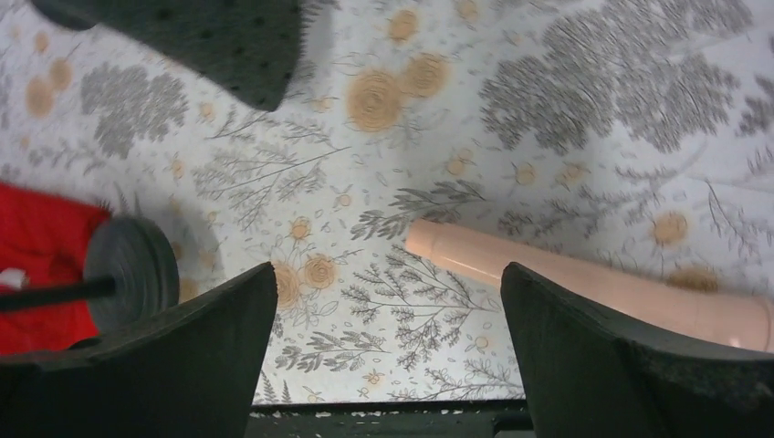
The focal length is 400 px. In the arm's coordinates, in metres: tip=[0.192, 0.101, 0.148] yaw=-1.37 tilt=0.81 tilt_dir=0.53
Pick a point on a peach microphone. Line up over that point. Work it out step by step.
Peach microphone: at (721, 318)
Spot straight below the gripper: (448, 230)
Error right in the image ≈ 0.149 m
Error up in the image ≈ -0.041 m
Image right, in the arm's axes = (cos(yaw), sin(yaw)) = (cos(-1.37), sin(-1.37)) = (0.199, -0.980)
Image up, in the arm's axes = (-sin(yaw), cos(yaw)) = (0.980, 0.199)
Move = error right · image right + error up · image up = 0.149 · (0.199, -0.980) + (-0.041) · (0.980, 0.199) = (-0.011, -0.154) m
Goal = tip + move = (0.192, 0.101) + (-0.011, -0.154) = (0.181, -0.053) m
Distance to move = √((-0.011)² + (-0.154)²) = 0.154 m
Lined up to begin with (within 0.02 m)? 0.154 ≥ 0.02, so no
